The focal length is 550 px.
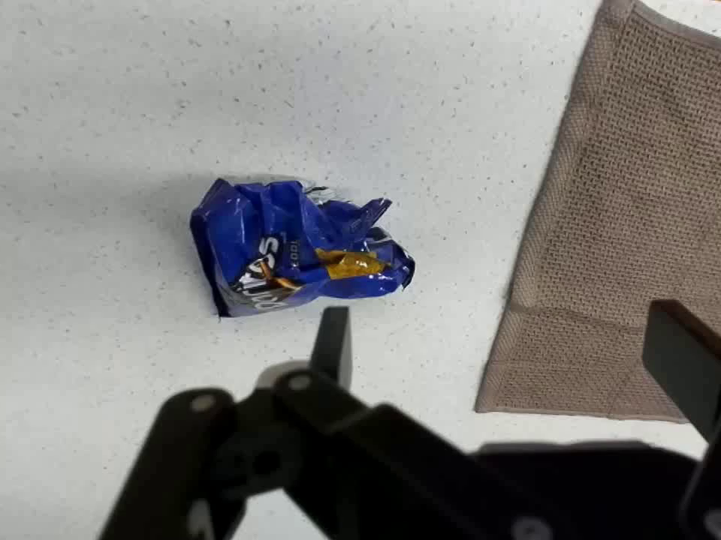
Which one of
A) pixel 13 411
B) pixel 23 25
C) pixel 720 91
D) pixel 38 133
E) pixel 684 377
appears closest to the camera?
pixel 684 377

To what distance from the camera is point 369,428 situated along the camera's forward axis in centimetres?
9.3

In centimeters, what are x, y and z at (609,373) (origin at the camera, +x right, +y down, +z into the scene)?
(22.7, 9.4, 48.8)

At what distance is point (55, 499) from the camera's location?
19.58 inches

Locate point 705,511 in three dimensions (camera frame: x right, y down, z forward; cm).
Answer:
(4.5, 3.2, 6.9)

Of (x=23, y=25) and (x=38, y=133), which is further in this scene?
(x=38, y=133)

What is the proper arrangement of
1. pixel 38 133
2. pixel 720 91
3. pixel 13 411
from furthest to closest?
pixel 13 411
pixel 720 91
pixel 38 133

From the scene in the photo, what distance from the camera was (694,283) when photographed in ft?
1.457

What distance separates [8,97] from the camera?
0.323 metres

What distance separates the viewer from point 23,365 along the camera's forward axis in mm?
420

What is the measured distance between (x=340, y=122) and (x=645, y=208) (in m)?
0.240

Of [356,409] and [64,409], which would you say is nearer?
[356,409]

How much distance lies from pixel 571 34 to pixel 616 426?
0.382 m

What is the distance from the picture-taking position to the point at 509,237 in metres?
0.406

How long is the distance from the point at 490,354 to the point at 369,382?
0.106 metres

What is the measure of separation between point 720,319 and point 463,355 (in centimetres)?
23.5

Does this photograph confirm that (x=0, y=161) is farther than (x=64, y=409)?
No

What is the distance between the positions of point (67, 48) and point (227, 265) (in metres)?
0.148

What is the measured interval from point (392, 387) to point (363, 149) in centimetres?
21.4

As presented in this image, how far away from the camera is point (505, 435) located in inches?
20.53

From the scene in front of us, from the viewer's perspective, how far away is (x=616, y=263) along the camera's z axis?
425 millimetres

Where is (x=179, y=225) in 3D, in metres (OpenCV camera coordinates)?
(-0.120, -0.030, 0.374)

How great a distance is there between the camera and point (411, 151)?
0.364m
